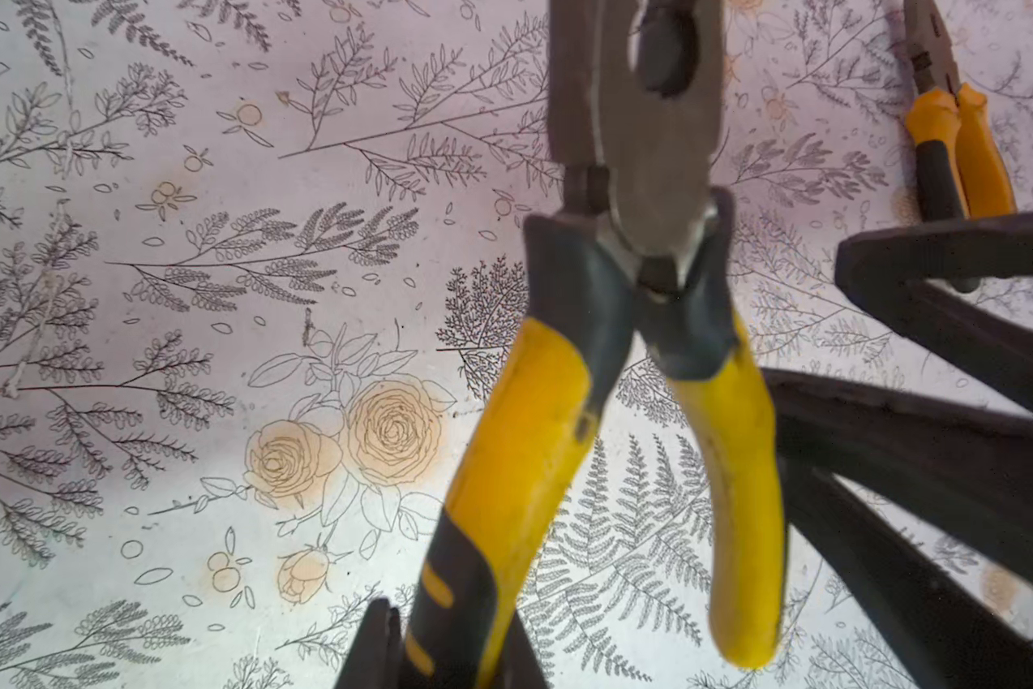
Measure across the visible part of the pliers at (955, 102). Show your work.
Real span ≈ 4.0 cm
Opposite edges: (910, 110), (985, 97)
Span in pixels = √((985 - 910)² + (110 - 97)²) = 76 px
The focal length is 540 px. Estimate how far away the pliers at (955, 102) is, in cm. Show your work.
Distance from the camera = focal length · real span / span in pixels = 540 · 4.0 / 76 = 28.4 cm
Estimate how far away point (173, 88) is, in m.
0.190
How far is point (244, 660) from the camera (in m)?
0.180
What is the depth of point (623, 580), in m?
0.221
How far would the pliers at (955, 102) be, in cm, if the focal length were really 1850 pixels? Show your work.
Distance from the camera = focal length · real span / span in pixels = 1850 · 4.0 / 76 = 97.4 cm
